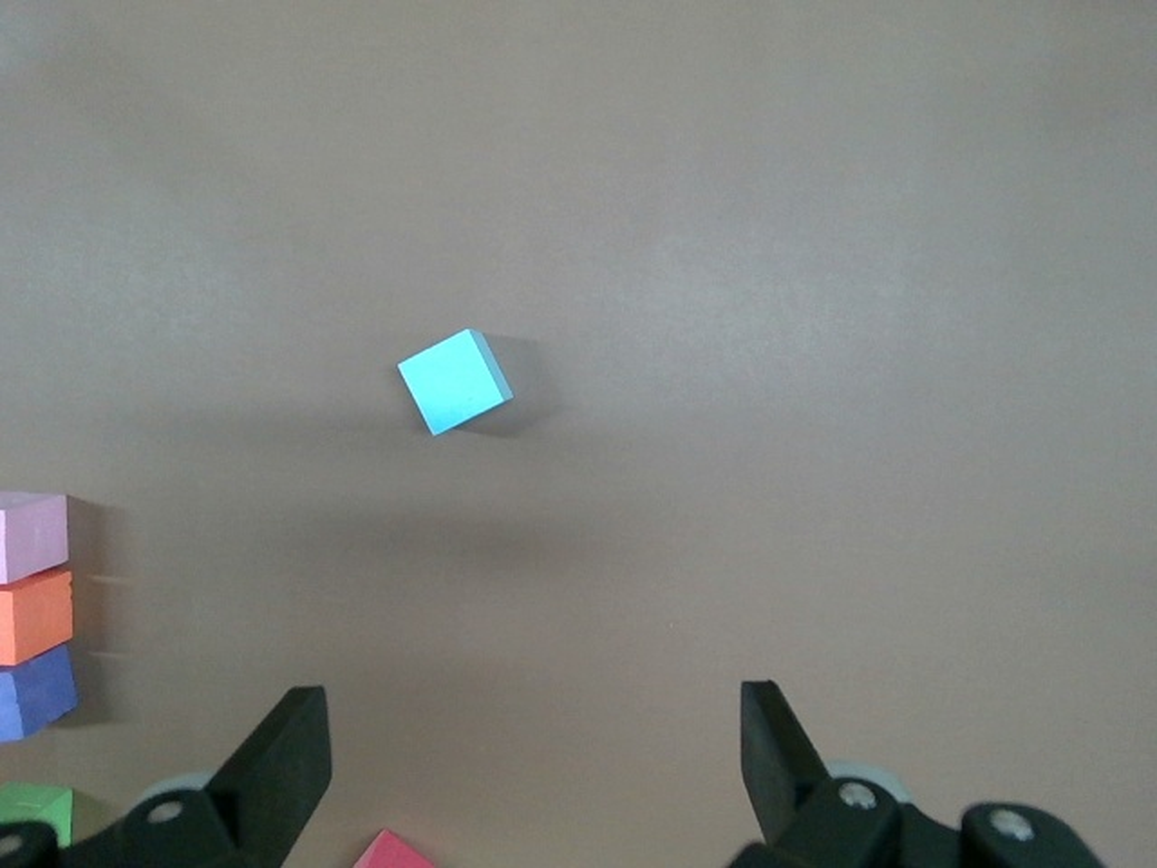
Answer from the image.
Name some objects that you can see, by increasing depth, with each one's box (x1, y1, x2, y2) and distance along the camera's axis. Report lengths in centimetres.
cyan cube: [398, 329, 513, 436], 50.8 cm
pink cube: [0, 492, 69, 584], 56.6 cm
blue cube: [0, 644, 78, 743], 57.8 cm

